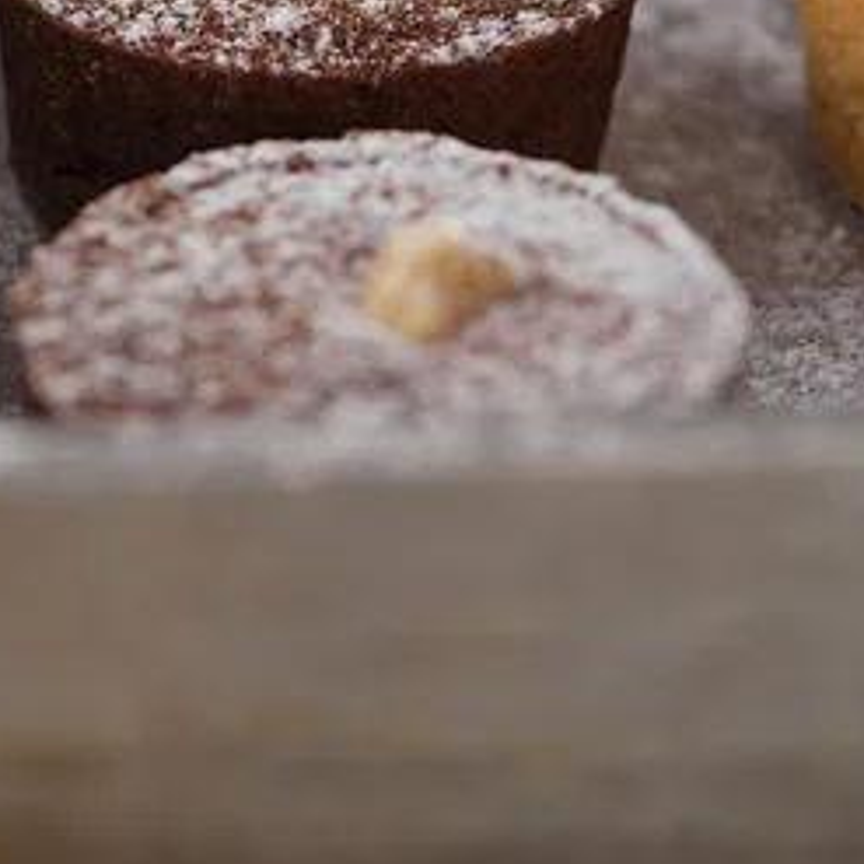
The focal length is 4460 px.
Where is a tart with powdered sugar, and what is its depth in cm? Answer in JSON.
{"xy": [376, 288], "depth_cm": 38.9}
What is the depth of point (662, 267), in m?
0.398
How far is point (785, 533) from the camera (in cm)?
34.2
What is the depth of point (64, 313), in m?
0.393
